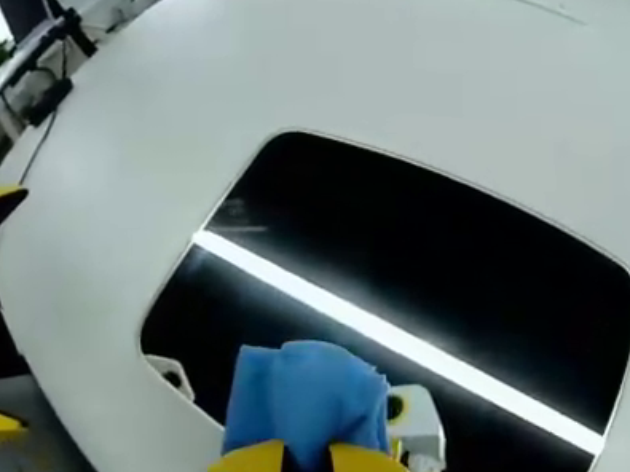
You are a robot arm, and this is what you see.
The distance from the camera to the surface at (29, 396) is 153 mm.
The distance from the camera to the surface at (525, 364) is 115 mm.
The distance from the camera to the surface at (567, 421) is 97 mm.
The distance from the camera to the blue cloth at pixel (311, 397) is 102 mm.
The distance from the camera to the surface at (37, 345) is 183 mm.
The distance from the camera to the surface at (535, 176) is 162 mm.
